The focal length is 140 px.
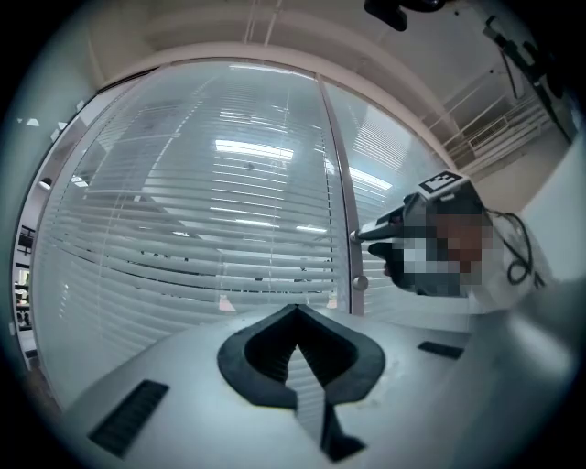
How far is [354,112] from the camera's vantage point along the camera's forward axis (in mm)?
530

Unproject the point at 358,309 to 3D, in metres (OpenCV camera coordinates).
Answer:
(0.131, 0.152, 0.247)

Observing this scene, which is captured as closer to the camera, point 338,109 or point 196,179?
point 196,179

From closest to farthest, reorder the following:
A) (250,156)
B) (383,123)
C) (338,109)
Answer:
(250,156)
(338,109)
(383,123)

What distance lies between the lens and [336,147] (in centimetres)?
36.2

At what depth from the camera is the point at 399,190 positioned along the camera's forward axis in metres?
0.438

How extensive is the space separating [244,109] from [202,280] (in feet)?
1.620

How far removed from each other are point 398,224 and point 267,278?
224 millimetres

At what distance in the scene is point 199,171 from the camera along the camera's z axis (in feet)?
0.818

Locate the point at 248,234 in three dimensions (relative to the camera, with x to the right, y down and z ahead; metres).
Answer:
(-0.084, 0.001, 0.248)

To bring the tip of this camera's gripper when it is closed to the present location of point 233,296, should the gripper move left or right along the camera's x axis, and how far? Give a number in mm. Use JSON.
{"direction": "left", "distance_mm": 112}

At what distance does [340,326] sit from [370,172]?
0.488 metres

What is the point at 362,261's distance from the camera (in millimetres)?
278

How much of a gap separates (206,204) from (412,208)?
1.077ft

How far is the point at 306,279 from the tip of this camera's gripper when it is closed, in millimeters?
150

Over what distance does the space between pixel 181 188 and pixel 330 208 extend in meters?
0.327

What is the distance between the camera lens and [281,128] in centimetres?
34.7

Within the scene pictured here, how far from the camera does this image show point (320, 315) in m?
0.085

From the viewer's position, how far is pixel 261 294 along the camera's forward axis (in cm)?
22.7

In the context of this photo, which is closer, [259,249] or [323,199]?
[259,249]

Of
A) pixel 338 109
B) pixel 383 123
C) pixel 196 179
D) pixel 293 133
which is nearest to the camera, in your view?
pixel 196 179

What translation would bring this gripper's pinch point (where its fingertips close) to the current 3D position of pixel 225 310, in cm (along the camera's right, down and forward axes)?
(-12.3, 7.4, 9.2)

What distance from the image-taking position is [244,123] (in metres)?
0.318

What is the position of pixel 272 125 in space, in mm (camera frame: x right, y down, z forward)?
(-64, -320, 342)

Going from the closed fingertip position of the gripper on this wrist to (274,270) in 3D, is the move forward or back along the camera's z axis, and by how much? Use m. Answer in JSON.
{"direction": "forward", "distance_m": 0.134}

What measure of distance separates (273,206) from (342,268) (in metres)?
0.195
